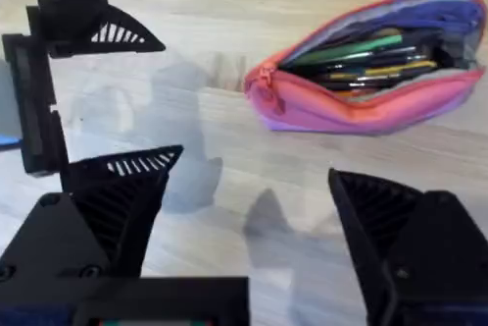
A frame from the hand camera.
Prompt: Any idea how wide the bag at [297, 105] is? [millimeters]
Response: About 115 mm.

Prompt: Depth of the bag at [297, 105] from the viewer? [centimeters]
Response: About 34.6 cm.

